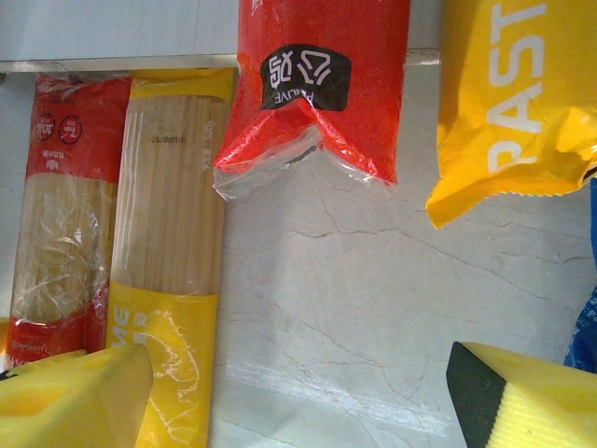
Question: In a mirrored copy of this image, which would be further left, the red spaghetti pack at (322, 61) or the yellow spaghetti pack at (517, 133)?
Answer: the yellow spaghetti pack

Question: If a cloth were dragged sideways across the view toward the right, which would be the final one it met, the yellow spaghetti pack at (517, 133) or the red spaghetti pack at (322, 61)?
Answer: the yellow spaghetti pack

